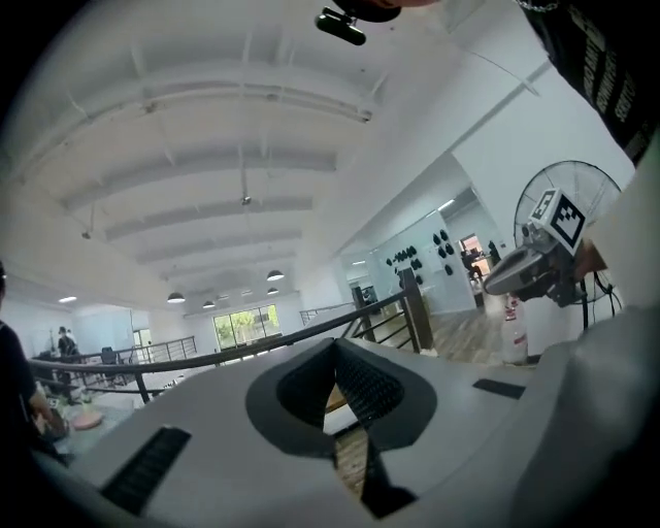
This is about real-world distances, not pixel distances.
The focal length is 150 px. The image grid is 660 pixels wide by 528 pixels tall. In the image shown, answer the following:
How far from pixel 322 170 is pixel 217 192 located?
6.944 ft

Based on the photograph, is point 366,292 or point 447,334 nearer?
point 447,334

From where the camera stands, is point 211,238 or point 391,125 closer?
point 391,125

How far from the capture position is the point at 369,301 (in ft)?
16.25

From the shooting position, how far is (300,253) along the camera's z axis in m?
5.77

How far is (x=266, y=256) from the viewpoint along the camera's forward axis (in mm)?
5955

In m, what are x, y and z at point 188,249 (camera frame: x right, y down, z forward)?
(-4.140, -0.402, 3.568)

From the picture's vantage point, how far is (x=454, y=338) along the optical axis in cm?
185.8

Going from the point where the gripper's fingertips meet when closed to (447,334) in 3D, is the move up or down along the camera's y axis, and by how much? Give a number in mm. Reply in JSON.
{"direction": "down", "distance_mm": 1139}

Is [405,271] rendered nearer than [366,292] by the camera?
Yes

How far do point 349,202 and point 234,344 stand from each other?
6.81 meters

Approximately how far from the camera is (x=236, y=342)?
5.43 metres

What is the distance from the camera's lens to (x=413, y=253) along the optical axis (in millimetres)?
3753

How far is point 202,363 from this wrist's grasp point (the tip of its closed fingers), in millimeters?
1402

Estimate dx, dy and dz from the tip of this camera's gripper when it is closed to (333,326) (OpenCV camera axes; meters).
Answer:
(0.013, 0.518, 1.229)

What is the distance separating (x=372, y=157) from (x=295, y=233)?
12.167 ft

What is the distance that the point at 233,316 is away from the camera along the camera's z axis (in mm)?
5712

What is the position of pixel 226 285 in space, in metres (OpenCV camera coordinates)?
(-4.480, 0.953, 5.894)

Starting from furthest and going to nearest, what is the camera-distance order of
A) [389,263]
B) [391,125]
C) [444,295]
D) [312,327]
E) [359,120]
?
[389,263] → [444,295] → [359,120] → [391,125] → [312,327]

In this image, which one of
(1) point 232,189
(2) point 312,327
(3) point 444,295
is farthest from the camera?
(3) point 444,295

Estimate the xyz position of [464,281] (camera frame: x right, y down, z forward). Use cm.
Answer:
(279.6, 38.1, 267.5)

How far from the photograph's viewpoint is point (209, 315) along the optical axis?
5534mm

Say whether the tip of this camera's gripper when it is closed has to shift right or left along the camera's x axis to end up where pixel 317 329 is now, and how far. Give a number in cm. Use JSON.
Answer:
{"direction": "left", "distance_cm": 13.0}

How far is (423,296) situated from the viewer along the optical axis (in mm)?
3639

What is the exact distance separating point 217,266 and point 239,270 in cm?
97.2

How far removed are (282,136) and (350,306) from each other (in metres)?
3.25

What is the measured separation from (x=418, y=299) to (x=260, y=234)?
4571 mm
